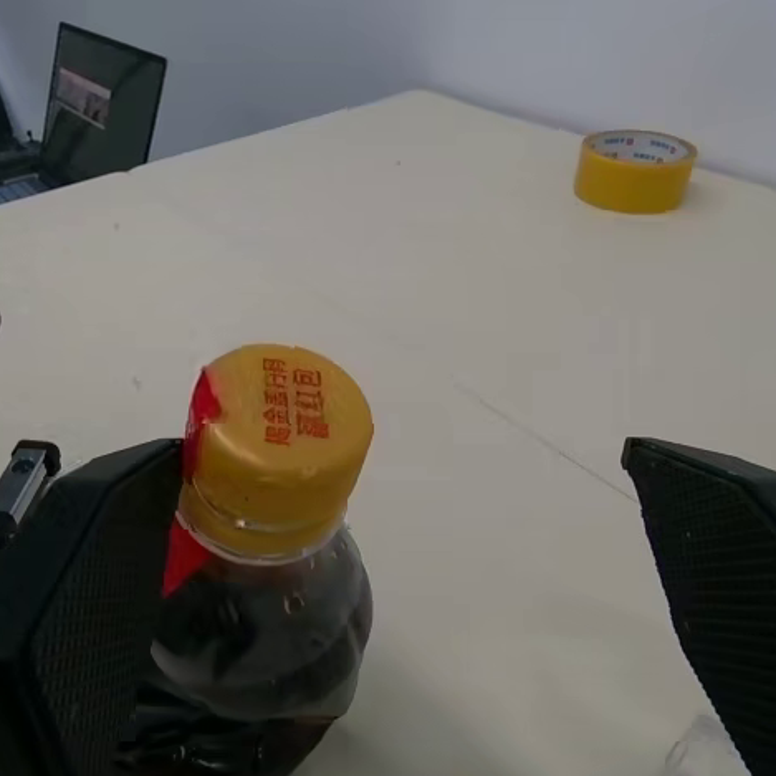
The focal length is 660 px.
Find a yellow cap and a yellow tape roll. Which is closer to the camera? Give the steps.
Yellow cap: pixel (278, 431), depth ≈ 9.9 cm
Yellow tape roll: pixel (636, 172), depth ≈ 48.4 cm
Comparison: 9.9 < 48.4
Answer: yellow cap
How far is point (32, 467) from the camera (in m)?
0.199
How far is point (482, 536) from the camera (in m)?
0.270
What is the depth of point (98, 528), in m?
0.070
